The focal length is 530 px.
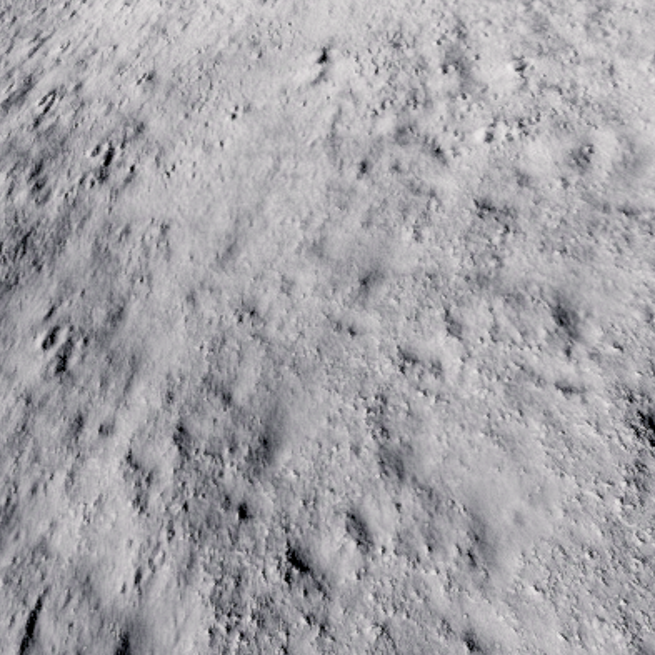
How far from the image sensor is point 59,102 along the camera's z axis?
2328 cm

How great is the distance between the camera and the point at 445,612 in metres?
7.45

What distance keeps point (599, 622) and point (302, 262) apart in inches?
348

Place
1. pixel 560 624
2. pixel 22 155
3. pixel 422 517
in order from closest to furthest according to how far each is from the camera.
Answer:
pixel 560 624 → pixel 422 517 → pixel 22 155

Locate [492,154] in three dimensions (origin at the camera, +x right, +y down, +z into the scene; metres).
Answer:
(3.93, -4.16, 12.80)

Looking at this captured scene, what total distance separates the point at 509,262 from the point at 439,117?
5551 millimetres

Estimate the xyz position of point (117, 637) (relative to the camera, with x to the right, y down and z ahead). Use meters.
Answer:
(-3.37, 4.95, 8.56)

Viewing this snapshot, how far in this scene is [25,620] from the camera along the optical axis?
917 centimetres

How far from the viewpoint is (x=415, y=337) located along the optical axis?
34.5ft

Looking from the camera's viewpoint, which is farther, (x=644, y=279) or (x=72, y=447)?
(x=72, y=447)

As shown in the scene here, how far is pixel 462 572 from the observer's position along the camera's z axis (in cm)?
770

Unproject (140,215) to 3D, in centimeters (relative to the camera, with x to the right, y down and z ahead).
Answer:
(-570, -342, 1599)

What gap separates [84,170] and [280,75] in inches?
307

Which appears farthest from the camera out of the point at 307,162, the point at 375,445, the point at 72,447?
the point at 307,162

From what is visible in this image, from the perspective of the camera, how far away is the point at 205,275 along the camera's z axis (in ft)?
44.4

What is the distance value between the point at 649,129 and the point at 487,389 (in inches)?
276

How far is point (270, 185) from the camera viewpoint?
14.9 metres

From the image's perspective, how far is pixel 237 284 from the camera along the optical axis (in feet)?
42.7

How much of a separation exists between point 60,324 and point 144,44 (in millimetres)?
16563

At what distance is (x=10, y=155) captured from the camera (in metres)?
21.6

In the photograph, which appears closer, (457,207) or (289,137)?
(457,207)

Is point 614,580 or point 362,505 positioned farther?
point 362,505

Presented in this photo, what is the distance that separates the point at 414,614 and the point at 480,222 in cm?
786
